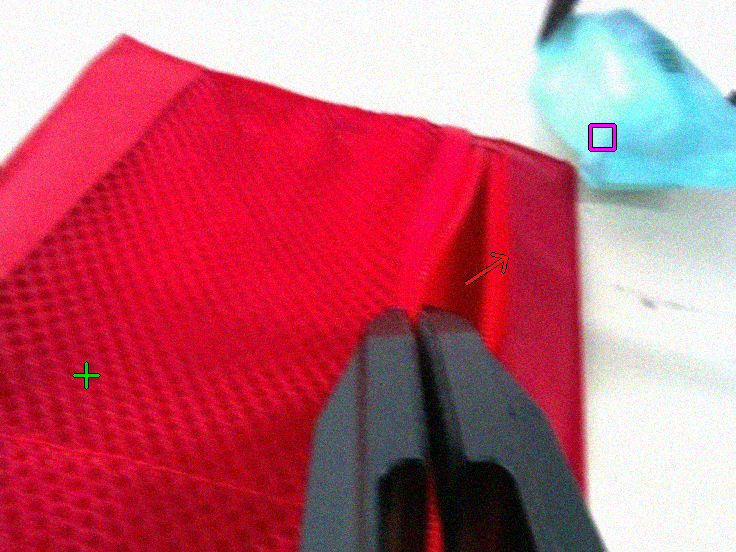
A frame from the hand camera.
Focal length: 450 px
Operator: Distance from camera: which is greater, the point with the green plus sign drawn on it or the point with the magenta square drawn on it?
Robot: The point with the magenta square drawn on it
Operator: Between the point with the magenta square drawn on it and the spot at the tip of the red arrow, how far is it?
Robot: 6.4cm
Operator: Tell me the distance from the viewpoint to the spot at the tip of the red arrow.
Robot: 12.2cm
